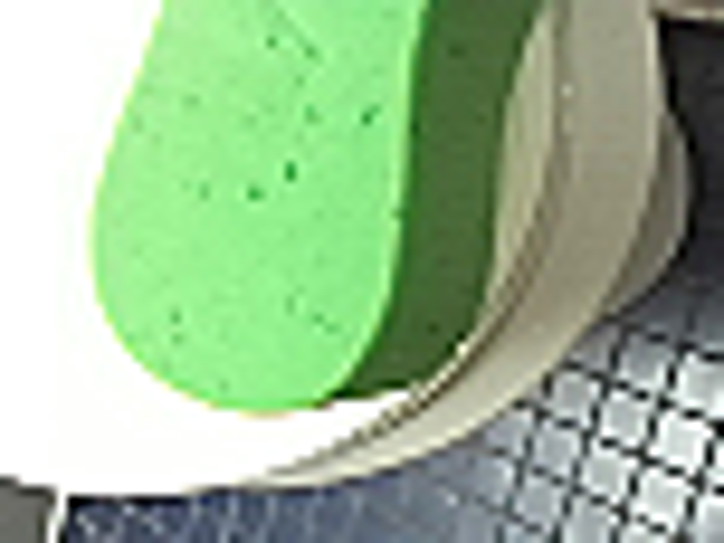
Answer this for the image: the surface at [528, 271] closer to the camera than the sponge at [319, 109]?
No
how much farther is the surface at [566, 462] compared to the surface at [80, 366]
In this image, the surface at [566, 462] is behind the surface at [80, 366] by roughly 339 millimetres.
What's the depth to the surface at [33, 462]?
From the viewpoint of this photo, the surface at [33, 462] is 401 millimetres away.
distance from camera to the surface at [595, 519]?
From where the picture was taken, the surface at [595, 519] is about 705 millimetres away.
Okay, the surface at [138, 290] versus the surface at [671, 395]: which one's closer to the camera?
Depth-wise, of the surface at [138, 290] and the surface at [671, 395], the nearer is the surface at [138, 290].
